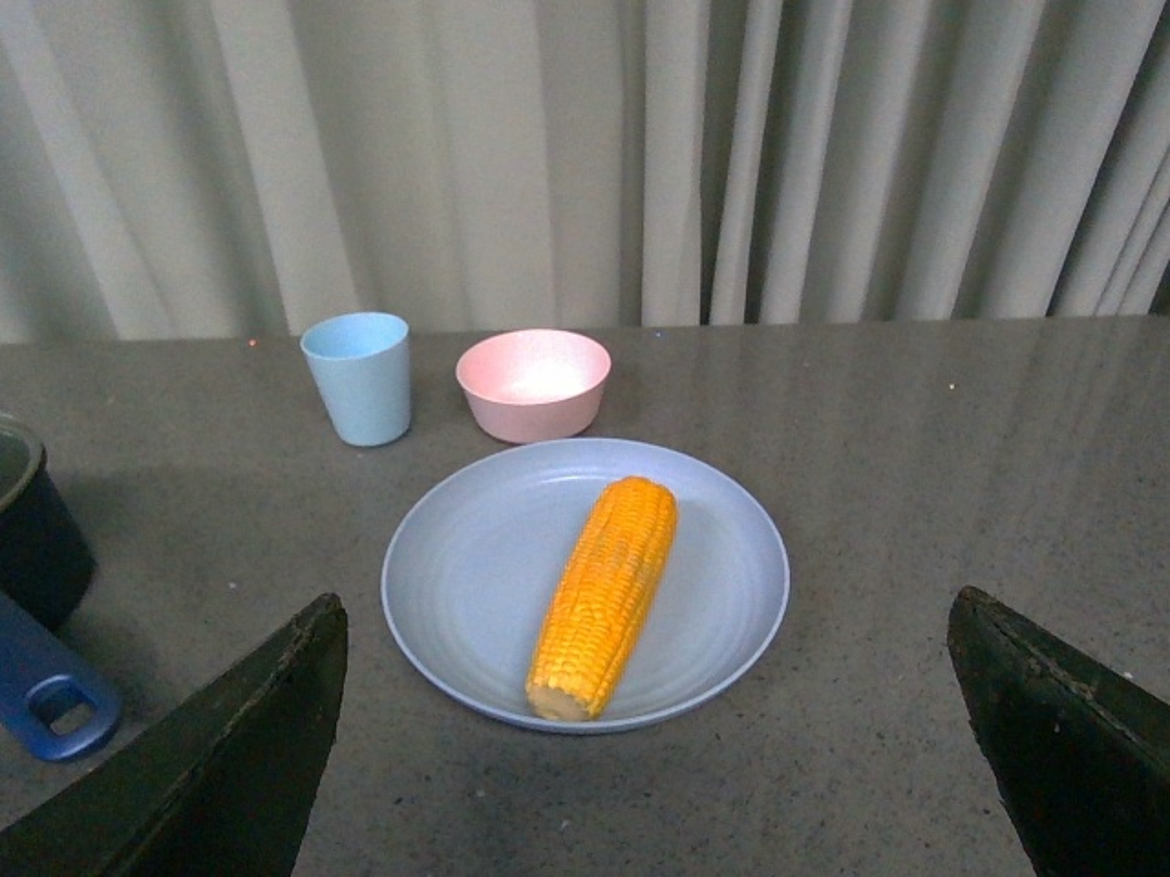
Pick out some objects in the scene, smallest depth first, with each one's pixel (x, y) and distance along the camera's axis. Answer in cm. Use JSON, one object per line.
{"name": "black pan with blue handle", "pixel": [59, 707], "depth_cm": 26.7}
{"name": "yellow corn cob", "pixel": [595, 620], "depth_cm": 34.1}
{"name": "light blue plate", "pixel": [470, 572], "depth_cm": 42.4}
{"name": "light blue cup", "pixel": [359, 362], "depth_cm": 49.6}
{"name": "pink bowl", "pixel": [538, 384], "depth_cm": 59.9}
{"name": "white curtain", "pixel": [169, 169], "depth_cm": 61.7}

